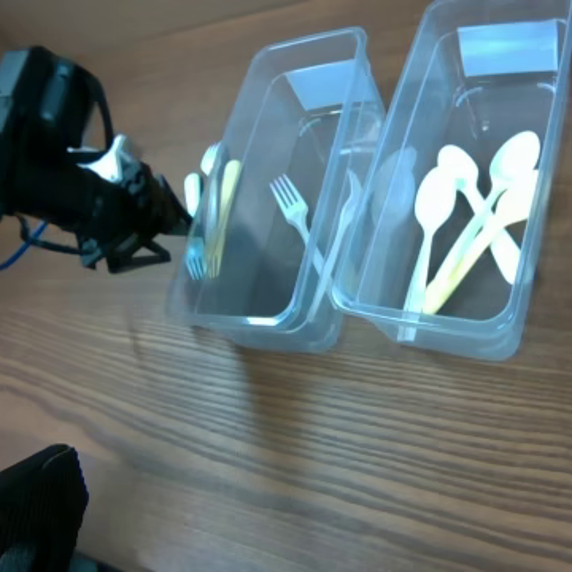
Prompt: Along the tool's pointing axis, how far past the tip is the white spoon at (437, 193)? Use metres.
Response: 0.396 m

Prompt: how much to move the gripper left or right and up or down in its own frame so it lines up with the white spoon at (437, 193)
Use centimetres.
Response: Right: 9.5 cm, then down: 5.0 cm

